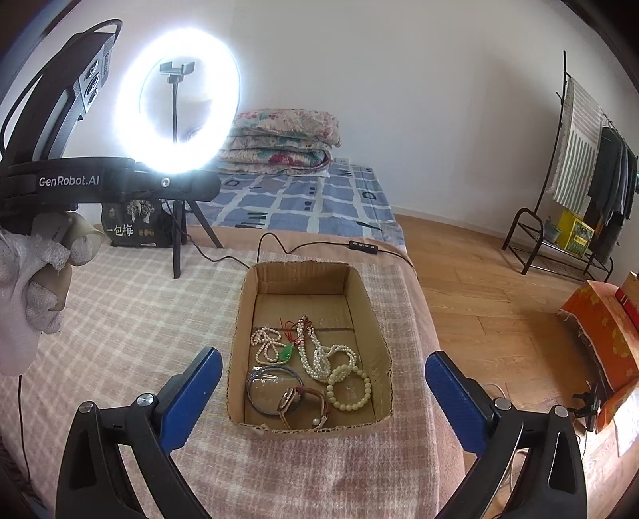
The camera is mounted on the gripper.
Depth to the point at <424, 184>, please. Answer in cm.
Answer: Maybe 149.7 centimetres.
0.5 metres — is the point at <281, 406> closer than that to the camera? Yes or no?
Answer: yes
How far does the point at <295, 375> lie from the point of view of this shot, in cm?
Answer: About 29.1 centimetres.
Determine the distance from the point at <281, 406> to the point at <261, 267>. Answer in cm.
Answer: About 22.1 centimetres, straight-line.
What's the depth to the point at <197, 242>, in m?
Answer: Around 0.537 metres.
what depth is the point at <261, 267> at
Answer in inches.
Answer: The camera is 15.2 inches from the point at <261, 267>.
